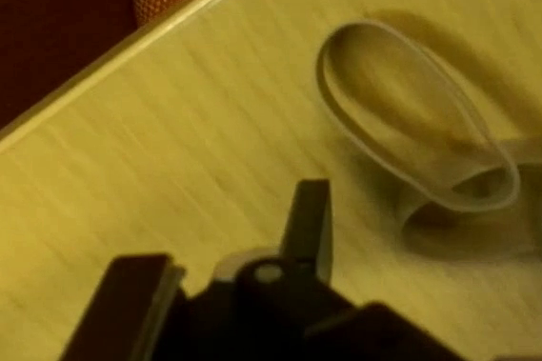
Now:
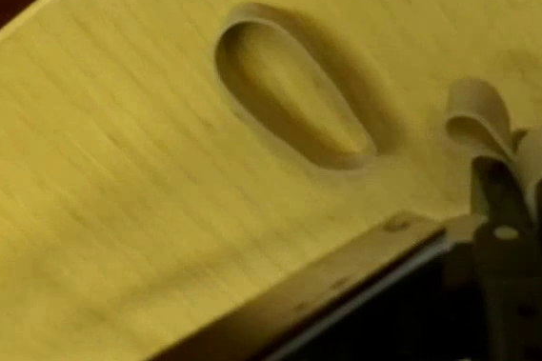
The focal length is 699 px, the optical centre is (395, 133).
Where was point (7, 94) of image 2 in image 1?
[108, 132]
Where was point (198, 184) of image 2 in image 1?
hidden
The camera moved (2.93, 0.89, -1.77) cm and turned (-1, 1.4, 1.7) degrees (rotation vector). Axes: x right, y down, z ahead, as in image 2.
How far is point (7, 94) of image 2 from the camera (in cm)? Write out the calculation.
Same point in image 1: (108, 132)
Lens distortion: small
With the camera's turn undone = (108, 132) rotated by (1, -1.4, -1.7) degrees = (88, 129)
Disparity in x = 88 − 7 = 81 px
Pixels from centre = 88 − 395 = -307 px
Depth = (focal length × move right − pixels from centre × move ahead) / disparity = (699 × 2.93 − (-307) × (-1.77)) / 81 = (2048.07 − 543.39) / 81 = 1504.68 / 81 = 18.6 cm
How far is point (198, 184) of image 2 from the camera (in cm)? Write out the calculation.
Same point in image 1: hidden, so can't triangulate
Depth ≈ 20.0 cm
